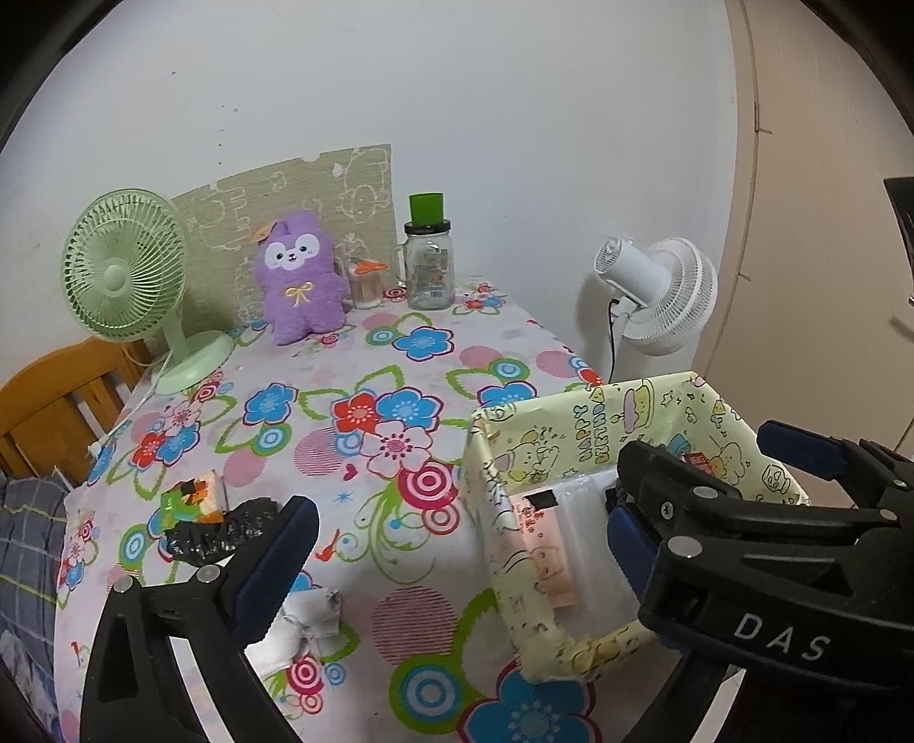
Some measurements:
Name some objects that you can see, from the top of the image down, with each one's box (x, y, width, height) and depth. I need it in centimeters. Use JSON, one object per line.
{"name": "purple plush toy", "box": [254, 210, 94, 135], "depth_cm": 46.5}
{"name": "glass mason jar", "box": [395, 220, 60, 90], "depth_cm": 51.0}
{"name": "white fan", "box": [594, 237, 123, 125], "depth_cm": 62.7}
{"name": "small orange lidded jar", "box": [346, 259, 42, 50], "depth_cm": 54.1}
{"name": "pink packet", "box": [510, 495, 68, 113], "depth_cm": 22.9}
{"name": "black plastic wrapper", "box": [165, 497, 113, 71], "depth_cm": 20.1}
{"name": "crumpled white tissue", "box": [244, 588, 97, 91], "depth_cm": 18.0}

